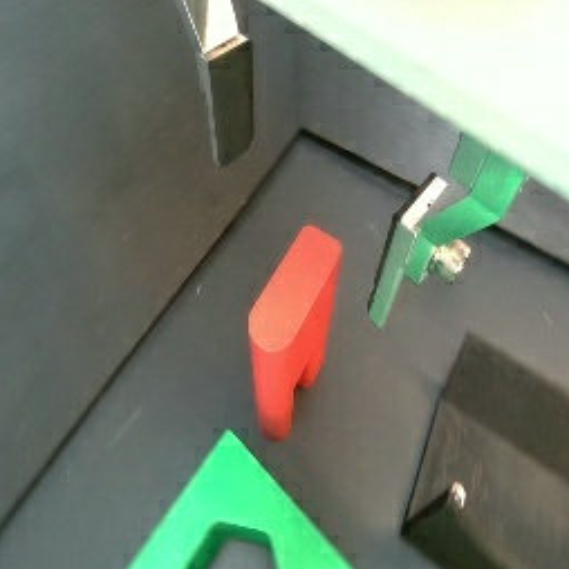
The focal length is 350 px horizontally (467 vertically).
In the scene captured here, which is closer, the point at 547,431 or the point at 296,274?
the point at 296,274

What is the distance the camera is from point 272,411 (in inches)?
8.17

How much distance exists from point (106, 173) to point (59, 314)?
83 millimetres

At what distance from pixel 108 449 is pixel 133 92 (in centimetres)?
20.0

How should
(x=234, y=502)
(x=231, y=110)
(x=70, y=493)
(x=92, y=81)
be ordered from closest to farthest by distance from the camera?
1. (x=231, y=110)
2. (x=234, y=502)
3. (x=70, y=493)
4. (x=92, y=81)

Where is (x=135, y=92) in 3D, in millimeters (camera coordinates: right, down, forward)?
(-116, -112, 270)

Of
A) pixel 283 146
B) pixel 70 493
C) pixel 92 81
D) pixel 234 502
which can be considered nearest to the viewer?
pixel 234 502

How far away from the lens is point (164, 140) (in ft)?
0.93

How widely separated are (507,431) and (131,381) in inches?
10.53

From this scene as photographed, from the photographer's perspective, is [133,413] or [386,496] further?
[133,413]

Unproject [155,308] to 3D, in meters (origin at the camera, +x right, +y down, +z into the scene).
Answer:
(-0.102, 0.014, 0.276)

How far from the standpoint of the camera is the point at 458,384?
0.24 meters

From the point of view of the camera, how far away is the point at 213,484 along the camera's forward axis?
183 mm

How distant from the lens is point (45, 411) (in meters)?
0.23

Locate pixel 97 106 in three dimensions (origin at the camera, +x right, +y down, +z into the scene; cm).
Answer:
(-13.7, -9.8, 25.2)

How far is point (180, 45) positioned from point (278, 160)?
4.96 inches

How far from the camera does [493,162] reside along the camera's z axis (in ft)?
0.29

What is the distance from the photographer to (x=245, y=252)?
31.8 centimetres

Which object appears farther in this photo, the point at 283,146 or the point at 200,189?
the point at 283,146

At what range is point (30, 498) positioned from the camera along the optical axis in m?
0.22

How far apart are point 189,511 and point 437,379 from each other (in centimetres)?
18.9

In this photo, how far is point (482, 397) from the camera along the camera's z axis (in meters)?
0.24

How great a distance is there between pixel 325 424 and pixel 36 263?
0.694ft
